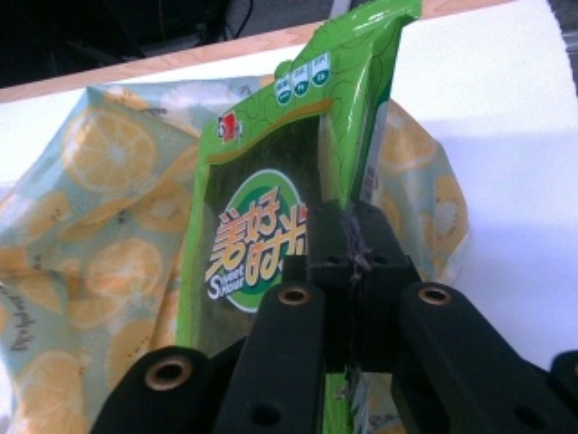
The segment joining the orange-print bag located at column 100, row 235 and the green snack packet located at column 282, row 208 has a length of 6.9 in.
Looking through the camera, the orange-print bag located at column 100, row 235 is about 10.3 in away.
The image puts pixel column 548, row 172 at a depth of 9.1 in.
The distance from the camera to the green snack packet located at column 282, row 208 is 5.4 in.
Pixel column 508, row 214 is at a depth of 9.0 in.
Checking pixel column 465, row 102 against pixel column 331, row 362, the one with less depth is pixel column 331, row 362.
